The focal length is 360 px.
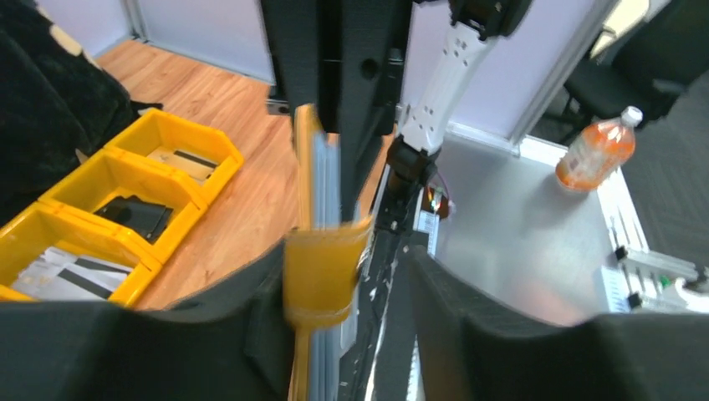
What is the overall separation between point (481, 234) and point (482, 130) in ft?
1.086

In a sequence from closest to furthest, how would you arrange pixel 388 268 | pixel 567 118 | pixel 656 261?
pixel 388 268
pixel 656 261
pixel 567 118

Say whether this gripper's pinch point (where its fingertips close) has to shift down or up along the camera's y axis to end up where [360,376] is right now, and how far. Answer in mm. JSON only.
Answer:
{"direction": "down", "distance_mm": 220}

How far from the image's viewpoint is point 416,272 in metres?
0.126

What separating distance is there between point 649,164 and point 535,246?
251.8 cm

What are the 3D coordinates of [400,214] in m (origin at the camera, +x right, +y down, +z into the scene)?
(0.074, 0.019, 0.690)

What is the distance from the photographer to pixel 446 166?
2.651 feet

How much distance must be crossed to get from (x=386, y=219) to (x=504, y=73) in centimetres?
43.7

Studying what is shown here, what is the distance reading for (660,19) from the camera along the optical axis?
6.848ft

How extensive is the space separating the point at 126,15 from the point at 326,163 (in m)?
1.069

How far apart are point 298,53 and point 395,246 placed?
524 millimetres

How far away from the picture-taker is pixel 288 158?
2.408ft

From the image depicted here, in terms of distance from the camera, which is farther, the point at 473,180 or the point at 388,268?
the point at 473,180

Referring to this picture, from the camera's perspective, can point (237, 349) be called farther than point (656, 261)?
No

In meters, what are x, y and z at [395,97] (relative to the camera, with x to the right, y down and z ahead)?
(0.019, -0.058, 0.196)

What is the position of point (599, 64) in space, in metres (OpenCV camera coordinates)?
(1.524, -0.890, 2.275)

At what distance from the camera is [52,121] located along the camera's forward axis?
496 mm

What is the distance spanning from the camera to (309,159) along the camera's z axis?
122 mm

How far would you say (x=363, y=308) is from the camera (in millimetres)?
561

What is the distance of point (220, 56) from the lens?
0.948m

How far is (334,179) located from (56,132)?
22.44 inches

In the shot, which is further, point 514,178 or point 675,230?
point 675,230

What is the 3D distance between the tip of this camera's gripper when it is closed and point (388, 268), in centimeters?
47.6

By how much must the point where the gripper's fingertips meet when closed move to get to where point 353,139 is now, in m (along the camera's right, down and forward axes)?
(-0.003, -0.047, 0.009)

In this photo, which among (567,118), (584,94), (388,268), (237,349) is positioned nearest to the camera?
(237,349)

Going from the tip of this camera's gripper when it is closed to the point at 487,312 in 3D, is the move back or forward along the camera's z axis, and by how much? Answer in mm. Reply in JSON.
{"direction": "back", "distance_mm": 71}

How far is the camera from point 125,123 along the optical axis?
64.4 cm
